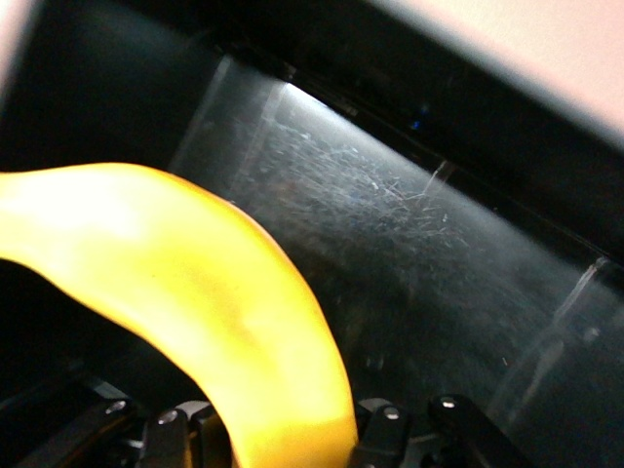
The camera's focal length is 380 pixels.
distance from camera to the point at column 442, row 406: 0.118 m.
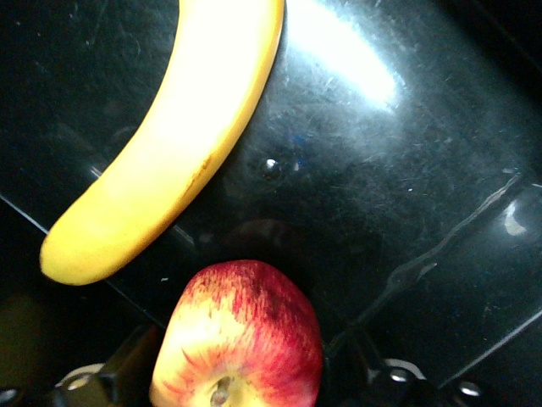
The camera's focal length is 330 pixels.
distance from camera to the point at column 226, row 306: 0.121 m.
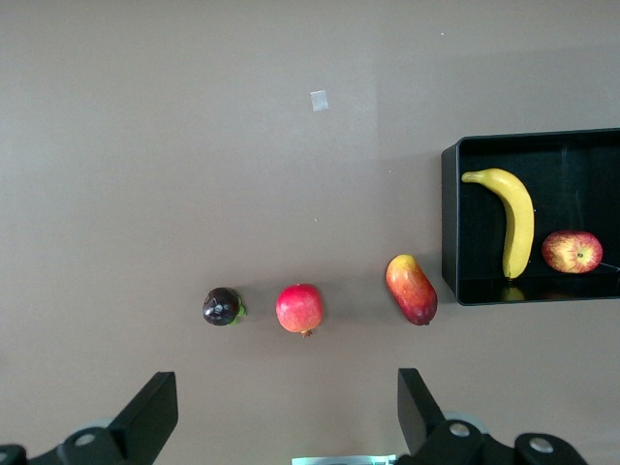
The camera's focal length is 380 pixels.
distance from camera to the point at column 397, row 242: 0.633 m.
